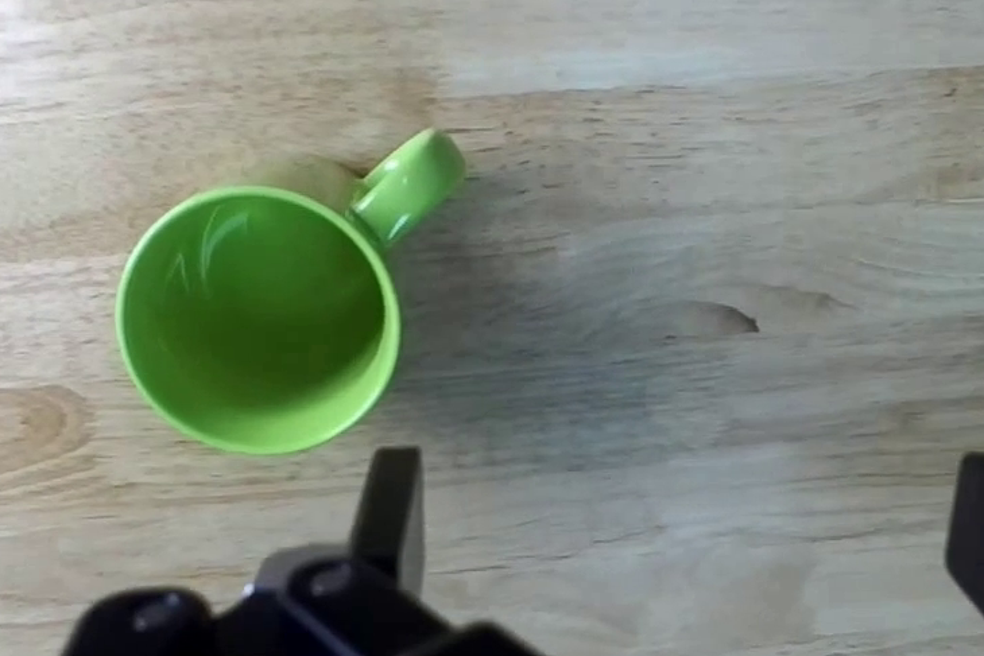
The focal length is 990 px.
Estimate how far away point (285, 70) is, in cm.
36.8
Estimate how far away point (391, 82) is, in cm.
37.3
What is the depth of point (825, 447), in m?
0.436
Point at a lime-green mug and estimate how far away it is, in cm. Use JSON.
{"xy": [260, 307], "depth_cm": 39.3}
